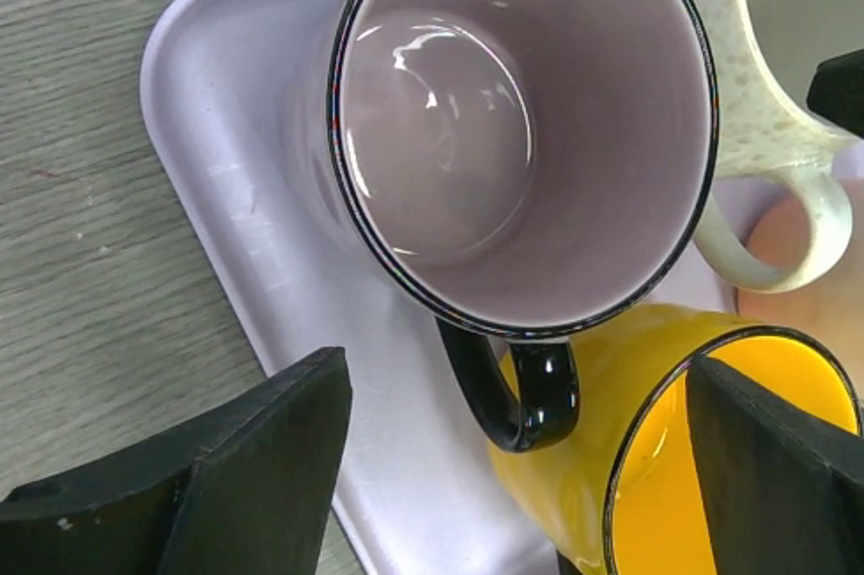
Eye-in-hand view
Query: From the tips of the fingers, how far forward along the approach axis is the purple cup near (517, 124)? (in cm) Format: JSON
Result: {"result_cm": 9.8}
